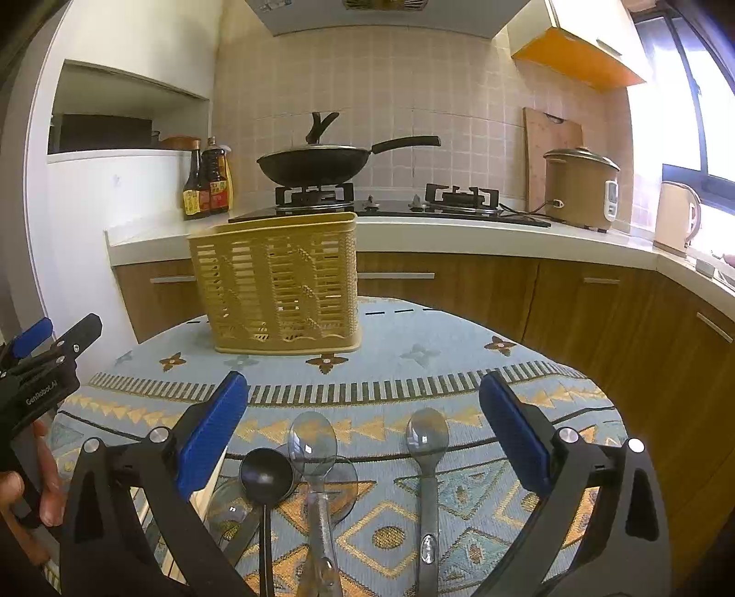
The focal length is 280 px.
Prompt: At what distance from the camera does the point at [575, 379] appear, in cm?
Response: 25.2 centimeters

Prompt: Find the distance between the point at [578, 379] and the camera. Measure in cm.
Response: 25.2 centimeters

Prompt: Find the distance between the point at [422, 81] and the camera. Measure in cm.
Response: 80.6 centimeters

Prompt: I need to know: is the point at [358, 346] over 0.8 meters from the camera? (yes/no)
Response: no

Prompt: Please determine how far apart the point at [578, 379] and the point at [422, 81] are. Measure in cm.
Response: 106.2 centimeters

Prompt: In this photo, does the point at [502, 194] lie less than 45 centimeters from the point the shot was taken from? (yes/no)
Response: no

